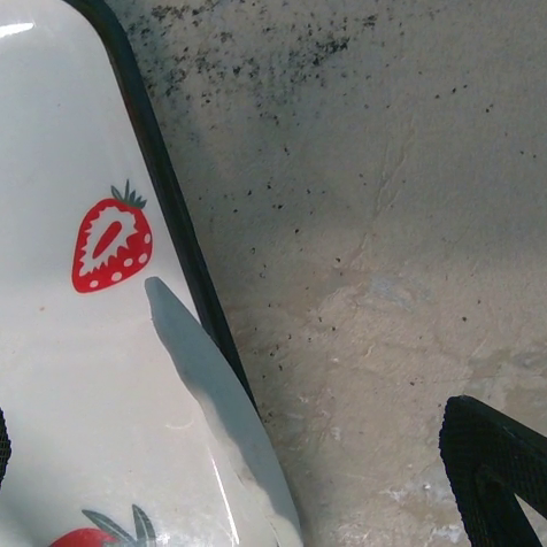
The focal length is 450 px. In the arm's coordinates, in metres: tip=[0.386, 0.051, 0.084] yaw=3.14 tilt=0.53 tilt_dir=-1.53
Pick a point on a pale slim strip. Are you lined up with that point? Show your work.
Pale slim strip: pixel (217, 398)
Where the gripper would land: (226, 392)
Offset right in the picture ≈ -0.002 m
Offset up in the picture ≈ -0.001 m
Picture right, in the arm's axes = (cos(yaw), sin(yaw)) = (cos(3.14), sin(3.14)) = (-1.000, 0.002)
Picture up, in the arm's axes = (-sin(yaw), cos(yaw)) = (-0.002, -1.000)
Move = offset right × picture right + offset up × picture up = -0.002 × (-1.000, 0.002) + (-0.001) × (-0.002, -1.000) = (0.002, 0.001) m
New position = tip + move = (0.386, 0.051) + (0.002, 0.001) = (0.388, 0.052) m
Distance to move = √(0.002² + 0.001²) = 0.002 m
Lined up (within 0.02 m)? 0.002 < 0.02, so yes
